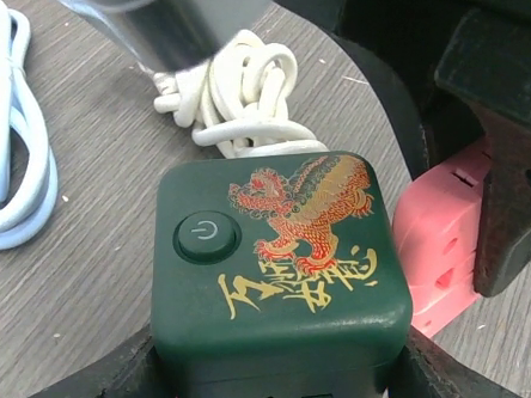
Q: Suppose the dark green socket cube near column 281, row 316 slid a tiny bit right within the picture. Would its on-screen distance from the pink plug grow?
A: No
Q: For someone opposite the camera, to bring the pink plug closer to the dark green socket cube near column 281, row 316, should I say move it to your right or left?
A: Right
